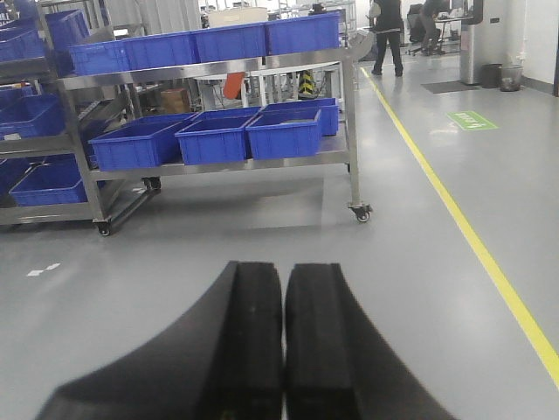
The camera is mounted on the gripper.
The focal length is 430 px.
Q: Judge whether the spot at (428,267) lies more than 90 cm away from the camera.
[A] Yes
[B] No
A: [A] Yes
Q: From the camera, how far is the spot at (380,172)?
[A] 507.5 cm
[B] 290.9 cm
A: [B] 290.9 cm
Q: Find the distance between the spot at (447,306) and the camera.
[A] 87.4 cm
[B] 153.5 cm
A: [B] 153.5 cm
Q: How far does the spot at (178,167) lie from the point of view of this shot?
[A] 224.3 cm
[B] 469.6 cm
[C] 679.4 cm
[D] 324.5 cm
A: [A] 224.3 cm
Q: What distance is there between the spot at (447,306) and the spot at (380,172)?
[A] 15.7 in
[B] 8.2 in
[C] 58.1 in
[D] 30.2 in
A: [C] 58.1 in
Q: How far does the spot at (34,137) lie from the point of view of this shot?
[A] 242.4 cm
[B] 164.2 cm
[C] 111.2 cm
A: [A] 242.4 cm
